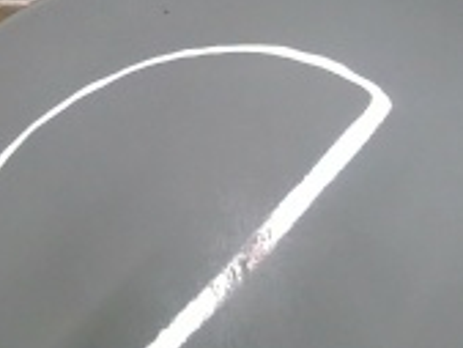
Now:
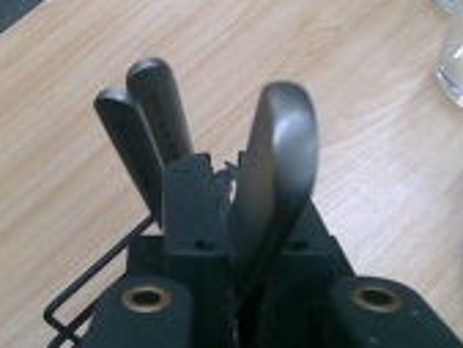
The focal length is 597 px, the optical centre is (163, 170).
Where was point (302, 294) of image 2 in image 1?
on the gripper
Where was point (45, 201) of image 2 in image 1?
out of view
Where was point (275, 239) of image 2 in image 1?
on the gripper
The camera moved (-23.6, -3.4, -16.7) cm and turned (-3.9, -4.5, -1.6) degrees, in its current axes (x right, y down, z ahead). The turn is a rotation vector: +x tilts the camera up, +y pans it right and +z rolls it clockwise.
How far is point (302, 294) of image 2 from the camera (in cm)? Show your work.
Same point in image 1: it moves with the camera, so can't triangulate
Depth ≈ 8.1 cm
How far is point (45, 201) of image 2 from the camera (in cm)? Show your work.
Same point in image 1: out of view, so can't triangulate
Depth ≈ 38.4 cm
